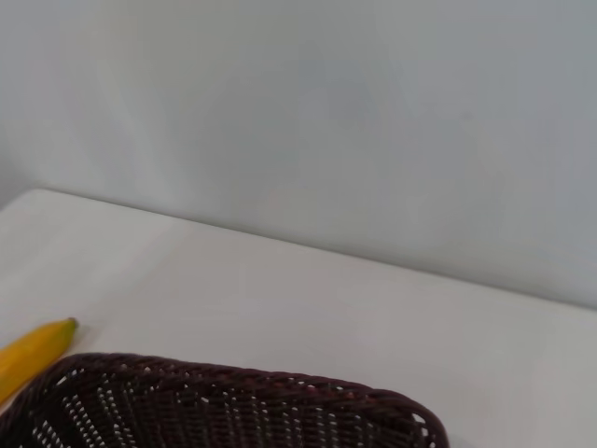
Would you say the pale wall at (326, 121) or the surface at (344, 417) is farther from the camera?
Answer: The pale wall at (326, 121)
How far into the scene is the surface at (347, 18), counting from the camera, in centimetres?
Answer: Approximately 40.6 cm
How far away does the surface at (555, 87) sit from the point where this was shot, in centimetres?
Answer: Approximately 37.2 cm
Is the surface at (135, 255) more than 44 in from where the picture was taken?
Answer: No
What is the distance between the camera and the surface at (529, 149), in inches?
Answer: Approximately 16.4 in
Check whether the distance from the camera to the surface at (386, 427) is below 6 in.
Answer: No
